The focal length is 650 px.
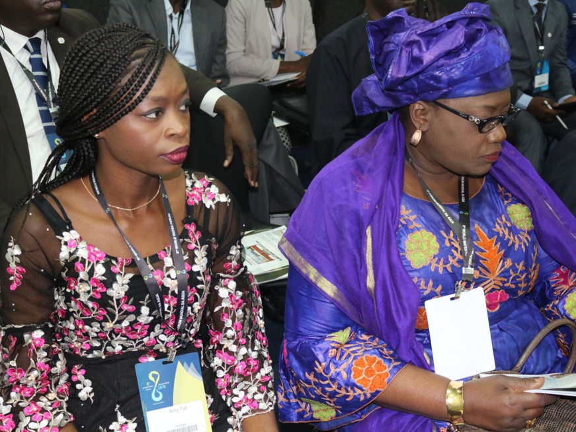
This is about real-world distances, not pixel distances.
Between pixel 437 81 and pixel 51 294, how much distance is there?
1.06 meters

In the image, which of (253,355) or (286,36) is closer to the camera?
(253,355)

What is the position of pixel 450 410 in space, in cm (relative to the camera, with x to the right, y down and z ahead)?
(39, 46, 153)

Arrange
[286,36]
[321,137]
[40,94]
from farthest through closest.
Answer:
[286,36] → [321,137] → [40,94]

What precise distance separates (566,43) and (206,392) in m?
4.57

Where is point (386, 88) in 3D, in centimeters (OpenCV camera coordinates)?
(26, -33, 168)

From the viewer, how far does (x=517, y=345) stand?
1745 mm

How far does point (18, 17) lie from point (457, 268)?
193 cm

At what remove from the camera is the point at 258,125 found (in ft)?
9.75

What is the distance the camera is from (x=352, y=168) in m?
1.70

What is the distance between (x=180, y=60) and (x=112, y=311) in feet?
10.6

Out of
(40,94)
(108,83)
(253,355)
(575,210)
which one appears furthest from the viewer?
(40,94)

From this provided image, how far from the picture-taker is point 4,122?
99.3 inches

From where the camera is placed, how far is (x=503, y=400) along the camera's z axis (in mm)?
1469

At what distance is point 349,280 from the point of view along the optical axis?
64.1 inches

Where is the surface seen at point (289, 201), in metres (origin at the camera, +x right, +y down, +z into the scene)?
(0.01, -0.07, 3.01)

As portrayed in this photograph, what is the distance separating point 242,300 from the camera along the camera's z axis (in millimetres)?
1728

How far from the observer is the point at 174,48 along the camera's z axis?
439 centimetres

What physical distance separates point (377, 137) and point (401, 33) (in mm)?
291

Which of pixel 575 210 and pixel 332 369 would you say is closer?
pixel 332 369

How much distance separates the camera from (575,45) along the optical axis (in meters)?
5.09

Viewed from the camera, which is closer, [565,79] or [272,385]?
[272,385]

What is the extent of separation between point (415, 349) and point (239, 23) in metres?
3.84
